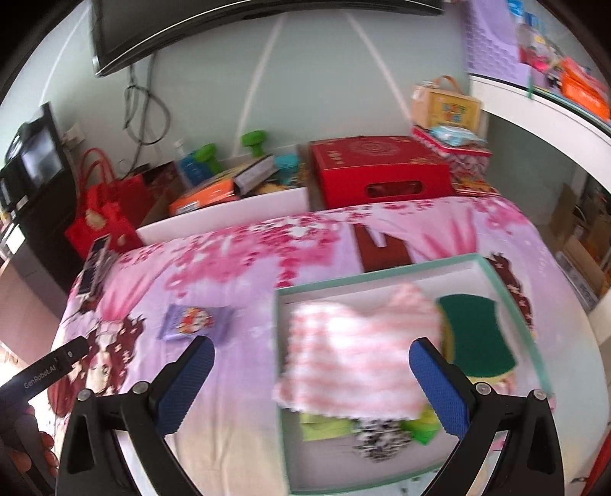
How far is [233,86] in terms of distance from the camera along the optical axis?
488mm

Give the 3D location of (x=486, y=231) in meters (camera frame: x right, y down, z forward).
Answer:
(0.321, -0.068, 0.335)

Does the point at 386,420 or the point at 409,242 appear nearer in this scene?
the point at 386,420

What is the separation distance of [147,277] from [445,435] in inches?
20.06

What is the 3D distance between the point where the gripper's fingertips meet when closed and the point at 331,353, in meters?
0.094

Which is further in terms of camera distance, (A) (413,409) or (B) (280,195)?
(B) (280,195)

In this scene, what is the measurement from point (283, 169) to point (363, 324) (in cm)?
50.9

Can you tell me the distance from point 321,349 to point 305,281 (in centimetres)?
12.3

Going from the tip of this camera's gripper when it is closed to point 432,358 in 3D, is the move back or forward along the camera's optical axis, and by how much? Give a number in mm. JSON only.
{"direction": "back", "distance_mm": 46}

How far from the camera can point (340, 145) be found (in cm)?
57.4

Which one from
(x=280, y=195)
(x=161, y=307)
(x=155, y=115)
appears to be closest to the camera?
(x=161, y=307)

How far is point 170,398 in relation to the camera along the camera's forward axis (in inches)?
2.48

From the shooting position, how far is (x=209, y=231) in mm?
461

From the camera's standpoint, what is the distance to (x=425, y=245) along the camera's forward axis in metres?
0.335

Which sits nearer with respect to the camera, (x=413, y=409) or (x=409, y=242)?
(x=413, y=409)

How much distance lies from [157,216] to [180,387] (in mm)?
614

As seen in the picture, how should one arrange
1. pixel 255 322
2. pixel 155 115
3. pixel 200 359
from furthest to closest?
pixel 155 115, pixel 255 322, pixel 200 359

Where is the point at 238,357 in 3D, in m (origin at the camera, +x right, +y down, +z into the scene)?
(-0.083, 0.104, 0.254)

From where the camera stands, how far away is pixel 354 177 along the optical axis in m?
0.473

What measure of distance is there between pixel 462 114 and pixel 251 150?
0.652 meters

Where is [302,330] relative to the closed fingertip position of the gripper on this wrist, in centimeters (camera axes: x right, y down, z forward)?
(-0.9, 2.7, 10.9)

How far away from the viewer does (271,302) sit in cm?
30.5

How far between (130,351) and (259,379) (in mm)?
217

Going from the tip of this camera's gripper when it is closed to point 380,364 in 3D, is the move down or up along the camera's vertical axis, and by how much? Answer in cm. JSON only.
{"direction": "down", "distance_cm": 4.1}

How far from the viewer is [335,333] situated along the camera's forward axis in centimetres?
21.4

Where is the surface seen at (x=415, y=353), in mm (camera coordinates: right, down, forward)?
(50, 40, 99)

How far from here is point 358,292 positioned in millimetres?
294
